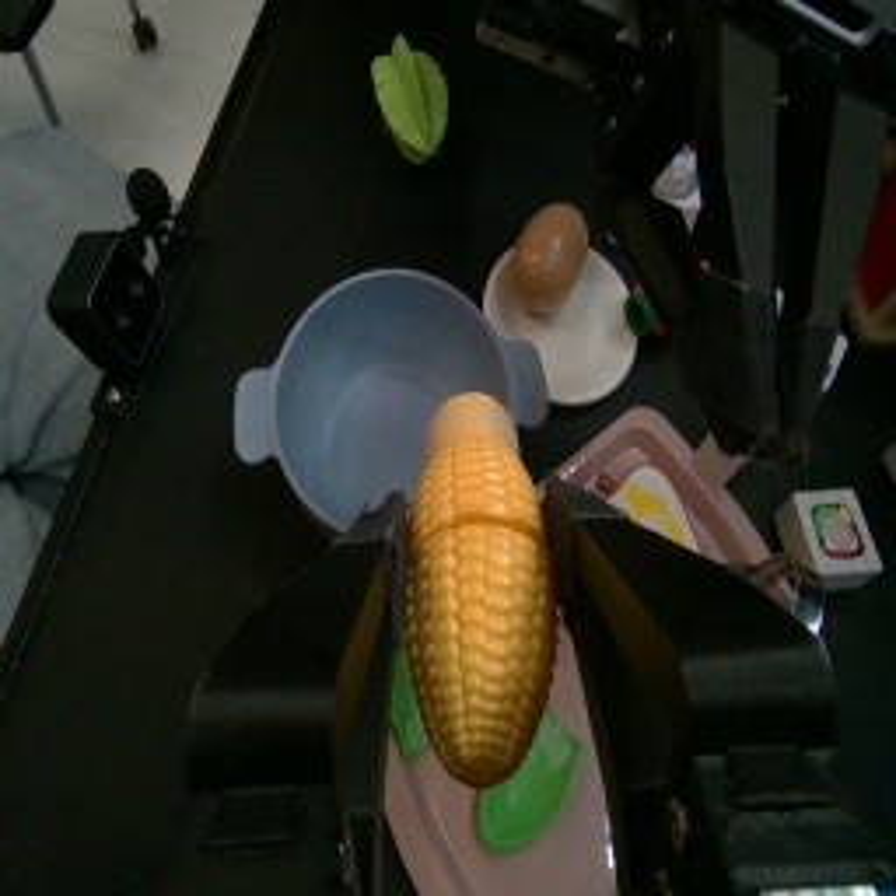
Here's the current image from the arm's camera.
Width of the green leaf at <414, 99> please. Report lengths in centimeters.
Just about 5.0 centimeters.
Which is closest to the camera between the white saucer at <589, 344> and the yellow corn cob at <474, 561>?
The yellow corn cob sits closer.
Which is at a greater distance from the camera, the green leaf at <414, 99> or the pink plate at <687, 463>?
The green leaf is deeper.
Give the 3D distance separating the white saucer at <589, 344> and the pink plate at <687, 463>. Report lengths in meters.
Roughly 0.081 meters in a straight line.
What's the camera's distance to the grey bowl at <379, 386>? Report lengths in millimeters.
325 millimeters or so.
